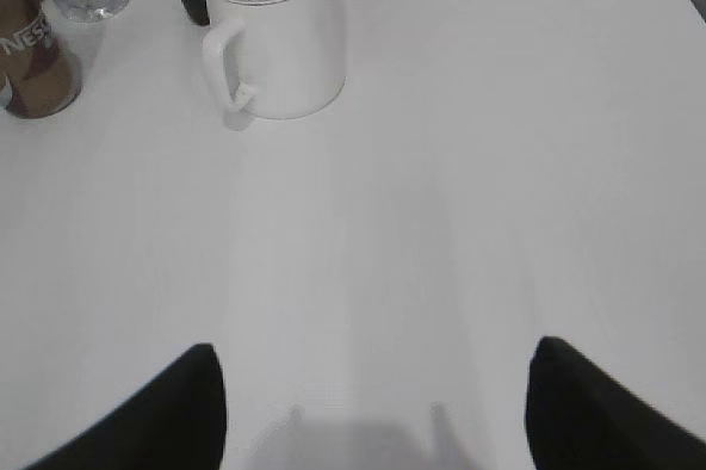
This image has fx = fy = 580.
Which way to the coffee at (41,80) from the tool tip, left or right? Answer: left
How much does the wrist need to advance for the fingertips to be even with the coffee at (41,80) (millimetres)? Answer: 304 mm
